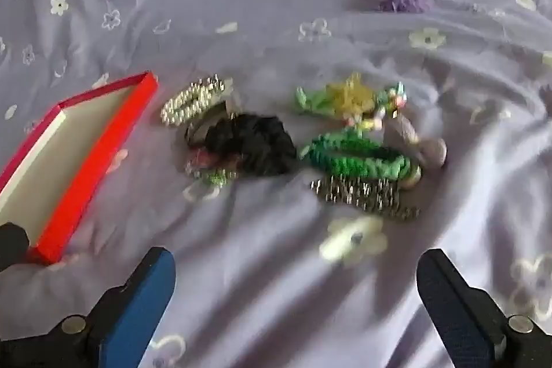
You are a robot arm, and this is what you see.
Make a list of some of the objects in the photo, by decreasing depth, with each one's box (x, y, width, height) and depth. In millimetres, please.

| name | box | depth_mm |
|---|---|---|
| pearl bracelet | [160, 75, 73, 52] | 398 |
| green braided bracelet | [299, 128, 113, 53] | 277 |
| black hair scrunchie | [203, 114, 95, 62] | 275 |

